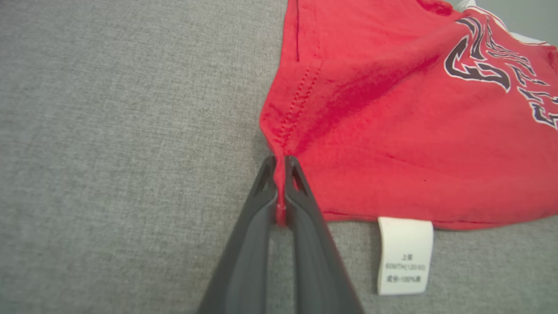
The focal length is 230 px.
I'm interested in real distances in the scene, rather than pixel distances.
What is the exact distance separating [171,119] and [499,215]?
18.4cm

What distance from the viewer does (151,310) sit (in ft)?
0.25

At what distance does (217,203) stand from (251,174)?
0.064ft

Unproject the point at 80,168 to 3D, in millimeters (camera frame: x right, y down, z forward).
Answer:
(-81, 5, 87)

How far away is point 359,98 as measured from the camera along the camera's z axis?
0.13m

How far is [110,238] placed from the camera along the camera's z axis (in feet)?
0.26

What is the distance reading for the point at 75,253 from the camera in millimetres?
76

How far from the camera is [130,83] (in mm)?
109

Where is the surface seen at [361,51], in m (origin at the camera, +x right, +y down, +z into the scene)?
(0.062, -0.080, 0.166)

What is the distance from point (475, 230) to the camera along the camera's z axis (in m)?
0.12

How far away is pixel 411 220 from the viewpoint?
109mm

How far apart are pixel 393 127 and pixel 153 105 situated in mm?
135

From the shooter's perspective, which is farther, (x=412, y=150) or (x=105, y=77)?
(x=412, y=150)

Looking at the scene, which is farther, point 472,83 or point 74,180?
point 472,83

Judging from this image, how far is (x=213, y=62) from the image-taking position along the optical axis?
12.8 cm

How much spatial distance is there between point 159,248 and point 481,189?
169 mm

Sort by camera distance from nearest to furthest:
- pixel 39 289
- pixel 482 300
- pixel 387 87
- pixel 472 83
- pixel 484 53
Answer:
pixel 39 289 < pixel 482 300 < pixel 387 87 < pixel 472 83 < pixel 484 53

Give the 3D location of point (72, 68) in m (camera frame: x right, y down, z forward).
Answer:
(-0.105, -0.045, 0.106)

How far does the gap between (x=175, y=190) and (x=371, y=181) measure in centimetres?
9.4

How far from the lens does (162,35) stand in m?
0.13

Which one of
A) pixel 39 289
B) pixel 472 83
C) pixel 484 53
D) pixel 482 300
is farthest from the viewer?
pixel 484 53

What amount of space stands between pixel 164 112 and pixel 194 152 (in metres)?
0.03

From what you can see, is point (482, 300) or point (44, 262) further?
point (482, 300)
